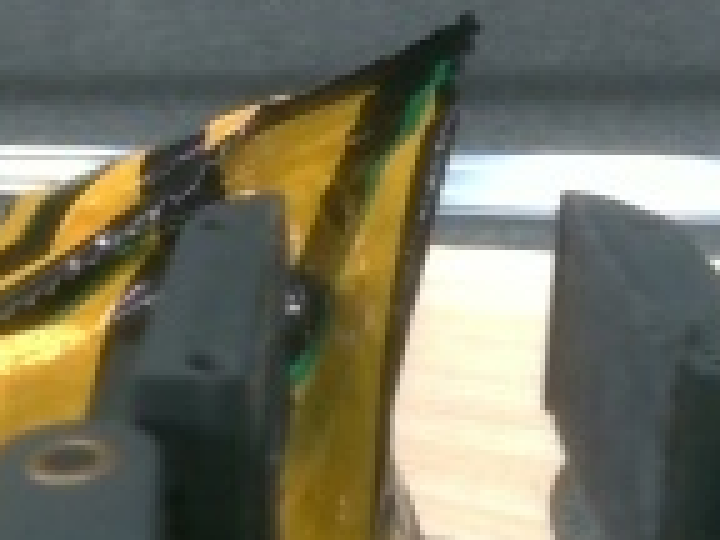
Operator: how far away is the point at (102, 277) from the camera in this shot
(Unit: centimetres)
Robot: 9.8 centimetres.
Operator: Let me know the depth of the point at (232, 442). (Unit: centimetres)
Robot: 7.1 centimetres.
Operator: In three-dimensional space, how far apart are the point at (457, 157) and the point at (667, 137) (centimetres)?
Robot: 23.6 centimetres.
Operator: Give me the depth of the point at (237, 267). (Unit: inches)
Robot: 3.3 inches.
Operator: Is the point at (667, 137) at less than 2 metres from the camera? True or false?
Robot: True.
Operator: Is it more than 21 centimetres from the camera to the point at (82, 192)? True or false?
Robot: False.
